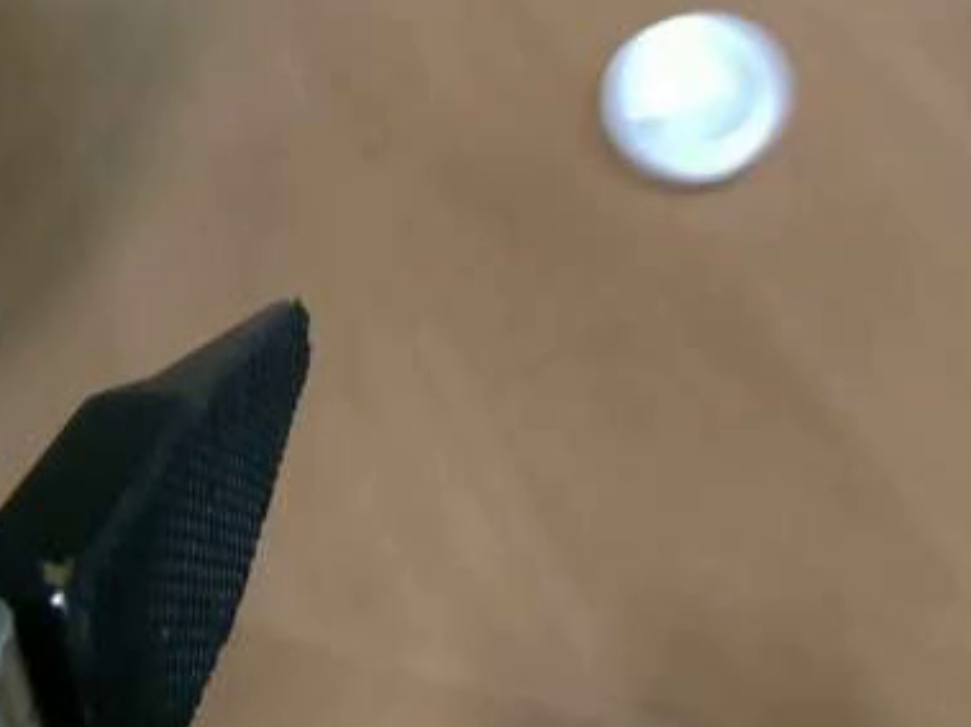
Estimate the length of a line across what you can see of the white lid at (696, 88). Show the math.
True span ≈ 9.0 cm
Edge pixels: (696, 14), (696, 185)
Span in pixels = 185 - 14 = 171 px
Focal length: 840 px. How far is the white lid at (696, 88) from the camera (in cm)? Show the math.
Distance from the camera = focal length × true span / span in pixels = 840 × 9.0 / 171 = 44.2 cm
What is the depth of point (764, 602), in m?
0.36
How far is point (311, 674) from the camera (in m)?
0.37
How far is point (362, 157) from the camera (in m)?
0.51
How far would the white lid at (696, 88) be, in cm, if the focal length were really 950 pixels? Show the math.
Distance from the camera = focal length × true span / span in pixels = 950 × 9.0 / 171 = 50.0 cm
